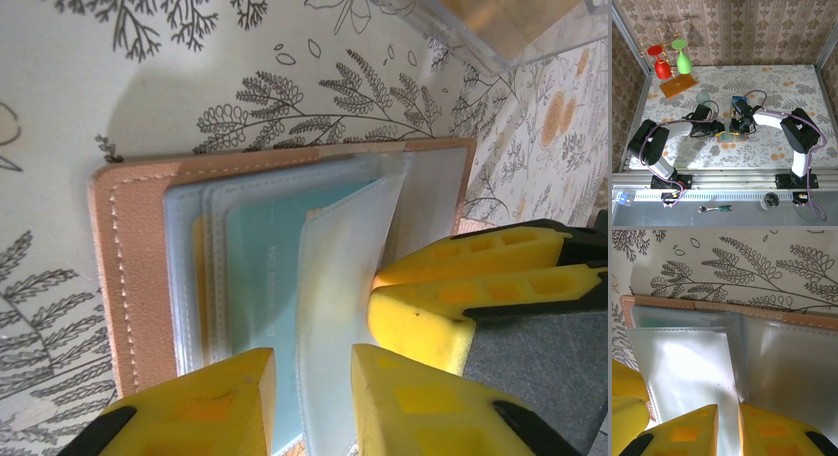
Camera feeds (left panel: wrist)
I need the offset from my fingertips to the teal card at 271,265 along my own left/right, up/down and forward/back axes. Shift 1 centimetre to the left, 2 centimetres up and 2 centimetres forward.
